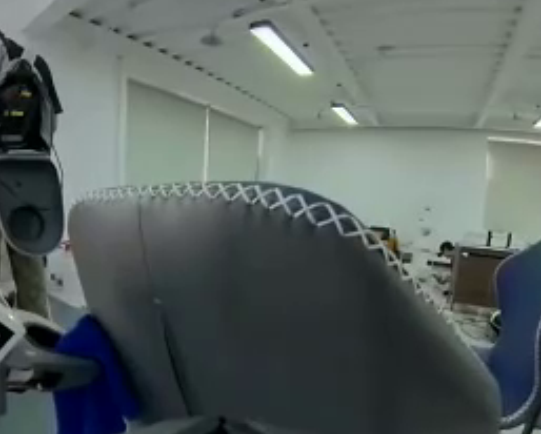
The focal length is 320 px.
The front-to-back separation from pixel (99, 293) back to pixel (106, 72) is 281 cm.
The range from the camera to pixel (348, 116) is 507 cm.
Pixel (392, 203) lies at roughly 549 cm from the camera.
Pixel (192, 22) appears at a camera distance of 300 cm.
